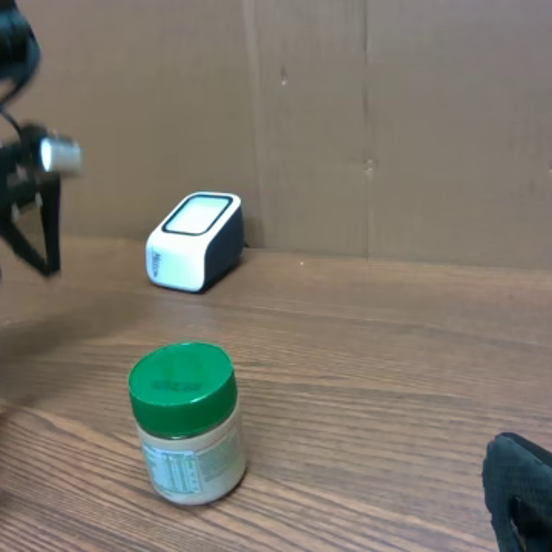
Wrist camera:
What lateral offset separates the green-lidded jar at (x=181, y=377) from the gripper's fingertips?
Roughly 0.041 m left.
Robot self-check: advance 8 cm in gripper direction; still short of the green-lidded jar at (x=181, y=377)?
Yep
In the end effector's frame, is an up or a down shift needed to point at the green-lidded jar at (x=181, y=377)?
The gripper should go down.
